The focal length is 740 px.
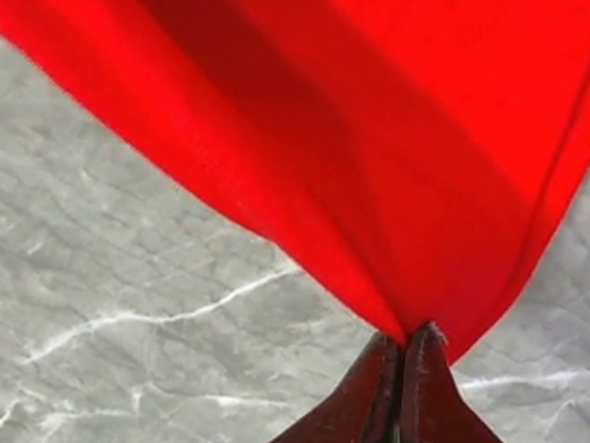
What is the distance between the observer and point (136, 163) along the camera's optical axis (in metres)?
0.191

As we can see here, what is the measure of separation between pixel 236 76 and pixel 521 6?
6.3 centimetres

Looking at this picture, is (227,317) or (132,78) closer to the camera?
(132,78)

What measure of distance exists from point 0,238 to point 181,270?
0.167 feet

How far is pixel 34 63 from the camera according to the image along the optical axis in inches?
7.31

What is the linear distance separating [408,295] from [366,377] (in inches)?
2.27

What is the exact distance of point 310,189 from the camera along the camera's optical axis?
0.572ft

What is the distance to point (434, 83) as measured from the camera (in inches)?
6.11

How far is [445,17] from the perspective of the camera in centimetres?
14.8

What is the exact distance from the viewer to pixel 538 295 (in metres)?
0.174

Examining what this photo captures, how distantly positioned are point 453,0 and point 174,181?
0.082 metres

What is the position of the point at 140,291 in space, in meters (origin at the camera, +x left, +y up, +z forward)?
(0.041, -0.019, 0.210)

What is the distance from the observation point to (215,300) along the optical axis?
20.4 cm

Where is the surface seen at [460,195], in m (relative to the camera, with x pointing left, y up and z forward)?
(-0.037, 0.006, 0.164)

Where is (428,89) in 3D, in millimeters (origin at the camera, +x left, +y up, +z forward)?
(-28, 28, 156)

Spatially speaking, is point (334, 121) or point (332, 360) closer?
point (334, 121)

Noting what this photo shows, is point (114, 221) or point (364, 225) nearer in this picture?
point (364, 225)

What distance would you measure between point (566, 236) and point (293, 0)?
80 mm

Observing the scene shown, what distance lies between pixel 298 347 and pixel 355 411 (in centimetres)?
10.5

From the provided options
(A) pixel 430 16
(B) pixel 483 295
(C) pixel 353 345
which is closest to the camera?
(A) pixel 430 16

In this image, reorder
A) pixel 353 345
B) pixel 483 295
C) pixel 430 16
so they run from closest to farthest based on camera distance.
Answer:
1. pixel 430 16
2. pixel 483 295
3. pixel 353 345

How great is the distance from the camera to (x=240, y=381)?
215 millimetres

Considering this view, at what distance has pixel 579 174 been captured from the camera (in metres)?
0.155
